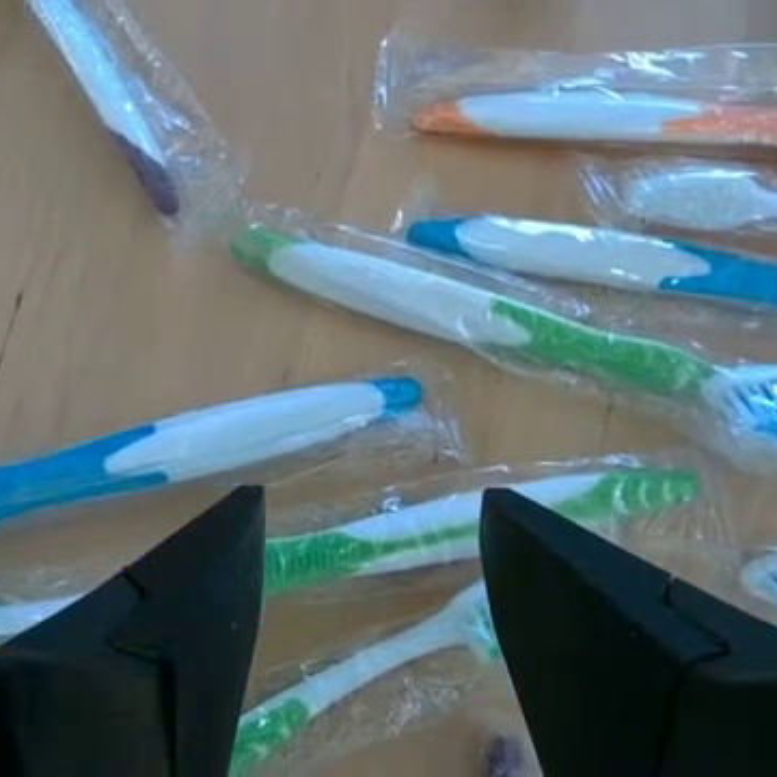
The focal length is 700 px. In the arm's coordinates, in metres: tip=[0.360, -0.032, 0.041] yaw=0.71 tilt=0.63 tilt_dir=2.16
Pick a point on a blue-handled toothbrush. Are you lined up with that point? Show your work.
Blue-handled toothbrush: at (221, 439)
Going straight down, the gripper lands at: (340, 535)
Error right in the picture: about -0.026 m
Error up in the picture: about 0.019 m
Picture right, in the arm's axes = (cos(yaw), sin(yaw)) = (cos(0.71), sin(0.71)) = (0.758, 0.652)
Picture up, in the arm's axes = (-sin(yaw), cos(yaw)) = (-0.652, 0.758)
Move = error right * picture right + error up * picture up = -0.026 * (0.758, 0.652) + 0.019 * (-0.652, 0.758) = (-0.032, -0.003) m
Goal = tip + move = (0.360, -0.032) + (-0.032, -0.003) = (0.328, -0.035) m
Length of the move = sqrt((-0.032)^2 + (-0.003)^2) = 0.032 m
Lined up (within 0.02 m)? 0.032 >= 0.02, so no
